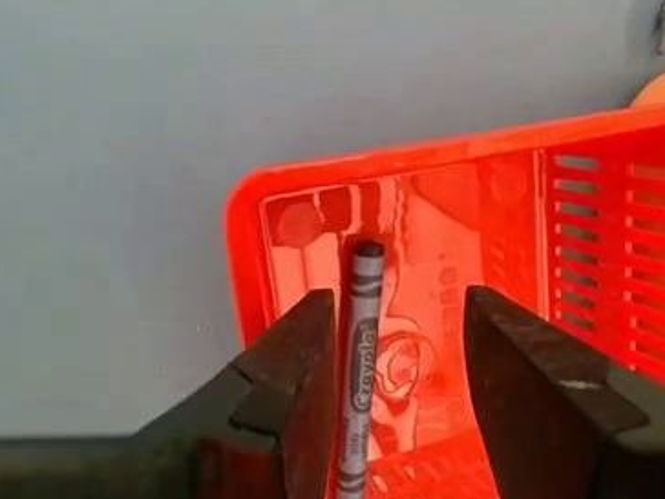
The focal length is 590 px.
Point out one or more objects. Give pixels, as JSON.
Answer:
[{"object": "crayon", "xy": [357, 377]}]

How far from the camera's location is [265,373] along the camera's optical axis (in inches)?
2.87

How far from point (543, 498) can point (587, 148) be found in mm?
108

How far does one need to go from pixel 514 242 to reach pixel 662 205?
0.045 meters

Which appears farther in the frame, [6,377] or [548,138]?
[6,377]

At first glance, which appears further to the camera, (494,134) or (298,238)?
(298,238)

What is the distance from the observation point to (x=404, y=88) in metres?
0.162

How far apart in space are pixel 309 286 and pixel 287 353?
0.085 m

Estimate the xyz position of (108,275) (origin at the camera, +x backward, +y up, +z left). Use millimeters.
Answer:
(-151, -6, 56)

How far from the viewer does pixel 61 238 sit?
0.146 metres

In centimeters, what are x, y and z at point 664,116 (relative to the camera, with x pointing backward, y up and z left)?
(-11.6, 2.7, -6.6)

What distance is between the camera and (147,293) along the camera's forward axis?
155 mm

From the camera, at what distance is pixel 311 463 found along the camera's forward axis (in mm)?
80

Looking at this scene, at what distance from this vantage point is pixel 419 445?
7.54 inches

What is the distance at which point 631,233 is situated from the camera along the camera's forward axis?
0.154 meters

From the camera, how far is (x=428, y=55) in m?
0.161

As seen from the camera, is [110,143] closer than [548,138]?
No
